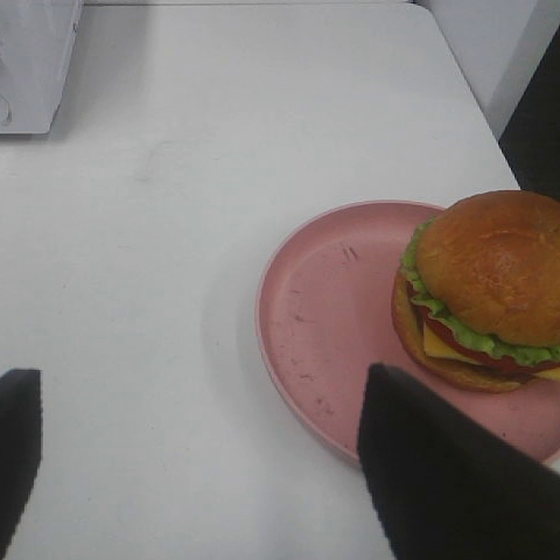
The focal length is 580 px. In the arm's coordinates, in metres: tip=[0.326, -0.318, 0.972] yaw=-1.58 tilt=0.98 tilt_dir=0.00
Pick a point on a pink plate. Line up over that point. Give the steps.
Pink plate: at (320, 315)
Going straight down, the gripper lands: below the image
Gap right in the image ~ 0.088 m
Gap up in the image ~ 0.158 m
Image right, in the arm's axes = (cos(yaw), sin(yaw)) = (cos(-1.58), sin(-1.58)) = (-0.009, -1.000)
Image up, in the arm's axes = (-sin(yaw), cos(yaw)) = (1.000, -0.009)
Move = gap right * image right + gap up * image up = 0.088 * (-0.009, -1.000) + 0.158 * (1.000, -0.009) = (0.157, -0.089) m
Goal = tip + move = (0.326, -0.318) + (0.157, -0.089) = (0.483, -0.407) m
Length of the move = sqrt(0.157**2 + (-0.089)**2) = 0.180 m
Already lined up (within 0.02 m)? 0.180 >= 0.02, so no
